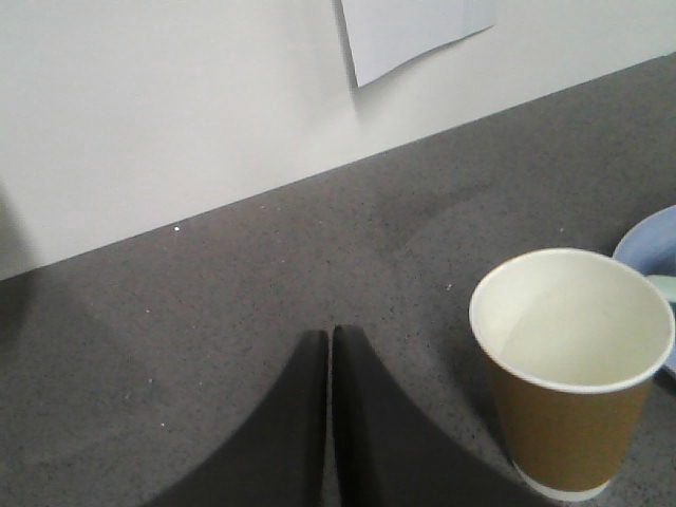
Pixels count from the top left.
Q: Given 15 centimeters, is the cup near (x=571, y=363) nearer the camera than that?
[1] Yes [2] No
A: 2
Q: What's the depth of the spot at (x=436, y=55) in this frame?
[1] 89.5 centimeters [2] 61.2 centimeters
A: 2
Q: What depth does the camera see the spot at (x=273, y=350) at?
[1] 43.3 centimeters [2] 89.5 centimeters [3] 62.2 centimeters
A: 1
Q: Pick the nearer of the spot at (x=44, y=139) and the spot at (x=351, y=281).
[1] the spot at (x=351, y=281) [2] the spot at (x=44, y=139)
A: 1
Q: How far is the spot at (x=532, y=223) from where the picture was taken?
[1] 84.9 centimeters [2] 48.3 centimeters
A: 2
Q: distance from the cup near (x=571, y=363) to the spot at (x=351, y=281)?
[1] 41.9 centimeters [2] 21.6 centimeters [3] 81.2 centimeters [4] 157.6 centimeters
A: 2
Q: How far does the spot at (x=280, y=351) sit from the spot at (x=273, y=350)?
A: 0.7 centimeters
